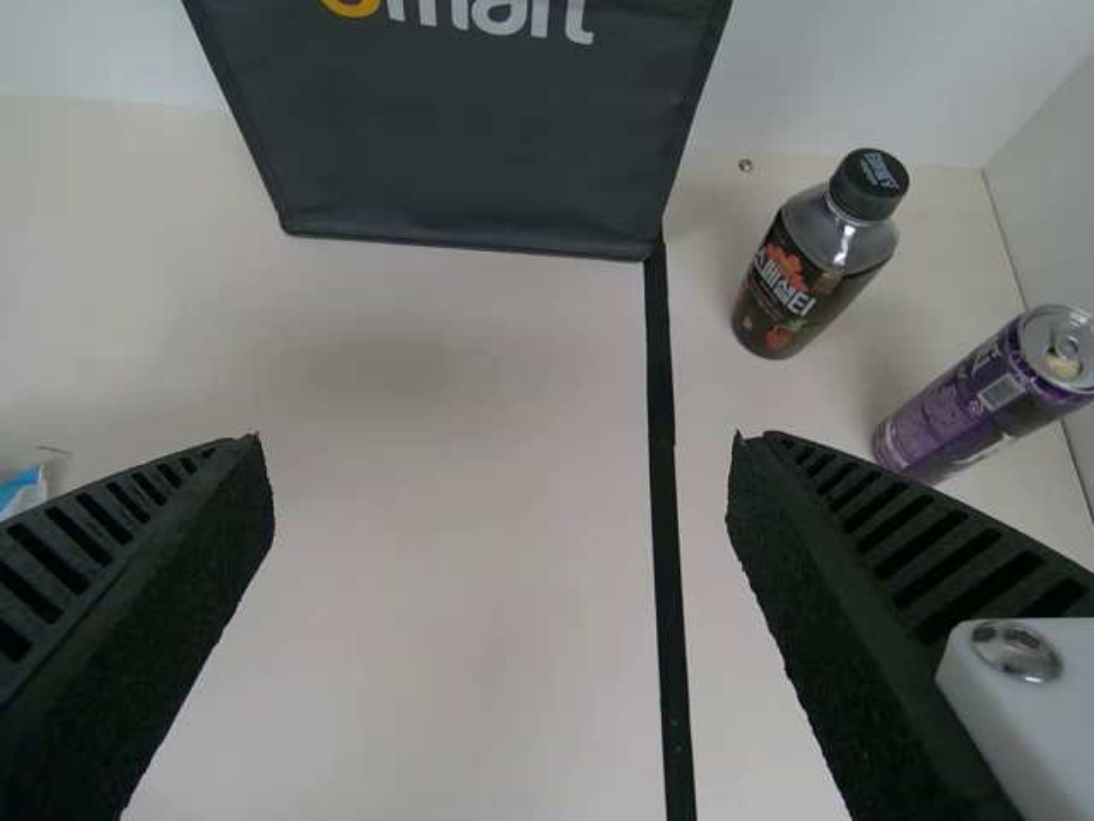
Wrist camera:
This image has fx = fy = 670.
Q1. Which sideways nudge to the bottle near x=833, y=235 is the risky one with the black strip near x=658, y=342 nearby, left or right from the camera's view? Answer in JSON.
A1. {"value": "left"}

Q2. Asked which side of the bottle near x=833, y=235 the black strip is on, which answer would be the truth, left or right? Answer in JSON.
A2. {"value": "left"}

